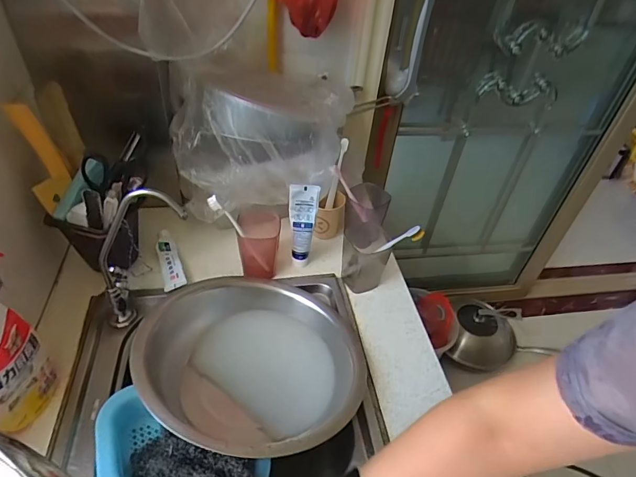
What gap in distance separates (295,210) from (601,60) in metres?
1.13

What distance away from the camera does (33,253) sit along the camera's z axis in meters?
0.66

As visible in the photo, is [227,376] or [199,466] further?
[227,376]

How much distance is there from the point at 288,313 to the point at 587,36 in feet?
3.73

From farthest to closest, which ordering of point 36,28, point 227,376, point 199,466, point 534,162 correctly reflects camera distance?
point 534,162, point 36,28, point 227,376, point 199,466

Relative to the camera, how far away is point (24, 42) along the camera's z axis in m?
0.70

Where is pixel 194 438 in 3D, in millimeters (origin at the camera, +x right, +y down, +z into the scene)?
(-132, 213, 433)

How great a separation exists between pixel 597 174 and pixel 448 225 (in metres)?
0.57

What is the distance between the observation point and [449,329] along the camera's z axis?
1423mm

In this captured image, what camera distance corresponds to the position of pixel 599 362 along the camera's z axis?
0.26 metres

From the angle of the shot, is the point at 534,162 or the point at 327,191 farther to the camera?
the point at 534,162

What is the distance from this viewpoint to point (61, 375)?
575 mm

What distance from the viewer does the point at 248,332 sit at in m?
0.66

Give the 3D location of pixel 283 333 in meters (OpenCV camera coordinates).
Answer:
(-0.057, 0.157, 0.669)

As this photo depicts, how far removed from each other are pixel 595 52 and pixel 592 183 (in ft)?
1.69

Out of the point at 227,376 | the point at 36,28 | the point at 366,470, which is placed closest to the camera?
the point at 366,470

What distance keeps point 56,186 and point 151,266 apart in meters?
0.19

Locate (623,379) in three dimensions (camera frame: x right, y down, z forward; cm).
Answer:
(18.7, 8.6, 24.8)

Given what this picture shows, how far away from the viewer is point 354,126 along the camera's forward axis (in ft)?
3.09

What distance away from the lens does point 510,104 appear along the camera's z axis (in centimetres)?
122.9

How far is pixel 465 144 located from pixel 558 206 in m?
0.58

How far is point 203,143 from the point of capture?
666mm

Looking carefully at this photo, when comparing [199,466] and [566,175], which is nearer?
[199,466]
